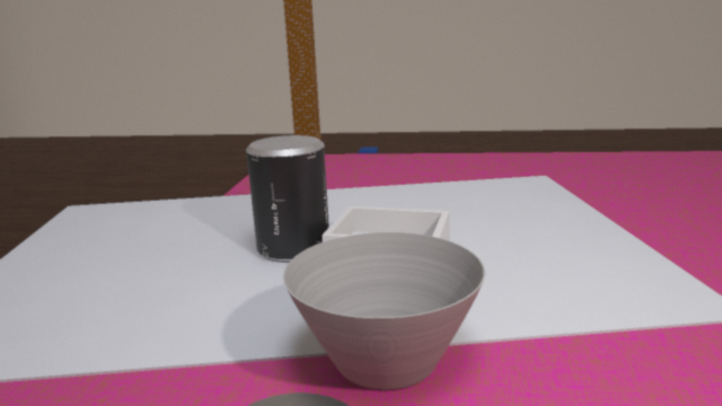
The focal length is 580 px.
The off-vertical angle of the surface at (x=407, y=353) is 25 deg.
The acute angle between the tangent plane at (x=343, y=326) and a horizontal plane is 69 deg.
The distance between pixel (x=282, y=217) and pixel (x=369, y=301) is 15cm.
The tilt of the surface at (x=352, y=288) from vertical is 25 deg.
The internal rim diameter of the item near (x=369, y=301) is 13cm.
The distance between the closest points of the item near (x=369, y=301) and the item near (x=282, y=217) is 12cm.
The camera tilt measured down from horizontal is 18 deg.
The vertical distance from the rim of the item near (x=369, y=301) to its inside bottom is 6cm.
